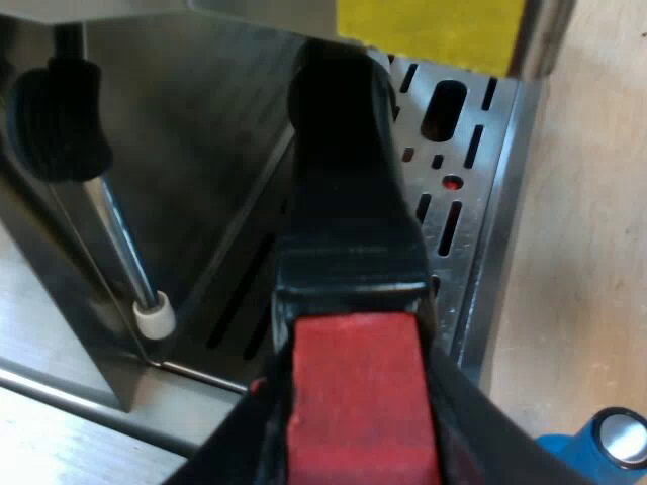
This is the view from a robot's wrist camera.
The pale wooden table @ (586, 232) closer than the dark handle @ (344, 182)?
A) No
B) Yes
A)

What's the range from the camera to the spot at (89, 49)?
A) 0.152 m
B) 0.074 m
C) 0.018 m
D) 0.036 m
A)

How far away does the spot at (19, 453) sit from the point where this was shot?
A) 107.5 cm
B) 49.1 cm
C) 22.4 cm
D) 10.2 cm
C)

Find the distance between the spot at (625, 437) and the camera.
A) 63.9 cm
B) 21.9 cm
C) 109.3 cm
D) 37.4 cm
B)

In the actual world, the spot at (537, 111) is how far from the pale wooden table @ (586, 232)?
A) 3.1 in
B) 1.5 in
A)

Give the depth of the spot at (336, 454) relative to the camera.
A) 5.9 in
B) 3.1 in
B)

